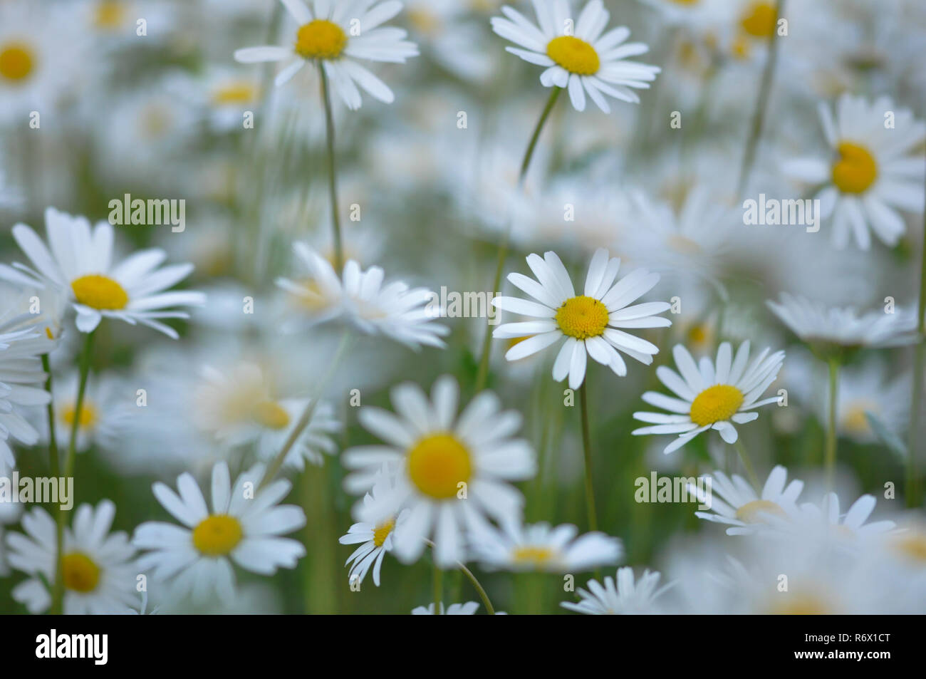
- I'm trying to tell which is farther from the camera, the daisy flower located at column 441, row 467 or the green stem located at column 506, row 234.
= green stem
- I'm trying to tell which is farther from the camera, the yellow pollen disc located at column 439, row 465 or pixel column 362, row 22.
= pixel column 362, row 22
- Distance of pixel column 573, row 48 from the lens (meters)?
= 0.348
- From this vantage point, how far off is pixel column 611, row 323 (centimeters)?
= 31.8
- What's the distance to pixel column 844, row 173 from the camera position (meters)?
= 0.428
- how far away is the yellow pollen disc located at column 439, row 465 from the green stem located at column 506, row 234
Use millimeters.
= 123
